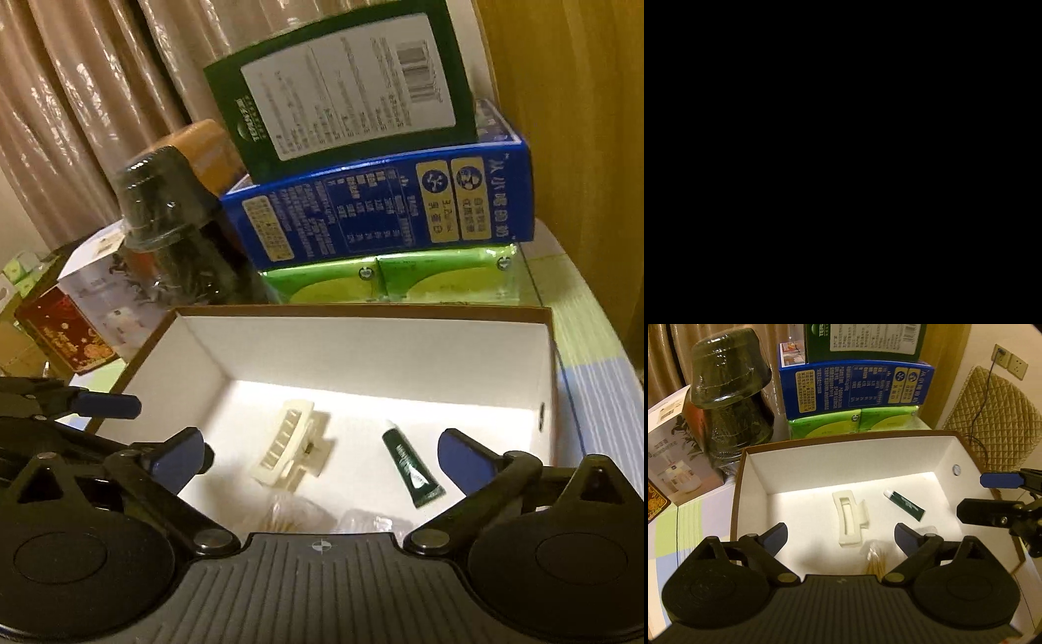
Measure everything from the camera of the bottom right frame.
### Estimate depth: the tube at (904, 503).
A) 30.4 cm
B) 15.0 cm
A

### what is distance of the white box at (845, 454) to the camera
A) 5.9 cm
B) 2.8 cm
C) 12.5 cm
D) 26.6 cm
D

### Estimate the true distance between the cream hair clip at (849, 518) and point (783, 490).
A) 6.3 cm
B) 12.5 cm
B

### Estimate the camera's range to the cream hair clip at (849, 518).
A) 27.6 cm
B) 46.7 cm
A

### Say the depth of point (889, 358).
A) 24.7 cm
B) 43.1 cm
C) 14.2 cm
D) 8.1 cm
A

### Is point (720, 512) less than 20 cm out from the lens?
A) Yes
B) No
B

